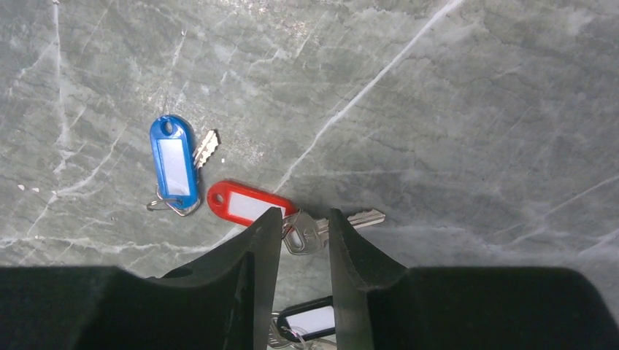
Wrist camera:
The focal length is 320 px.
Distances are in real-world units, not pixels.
Can you estimate how far the spot at pixel 485,49 is from the spot at pixel 207,325?
Approx. 12.8 cm.
Can you estimate how far the spot at pixel 442,121 is from the spot at pixel 357,133?
Approx. 3.6 cm.
Can you estimate how far the spot at pixel 280,217 is from the spot at pixel 445,259?
Approx. 8.2 cm.
Of the spot at pixel 485,49 and the spot at pixel 431,232, which one is farther from the camera?
The spot at pixel 431,232.
What's the range from the camera to the spot at pixel 357,133?
Approx. 14.0 cm.
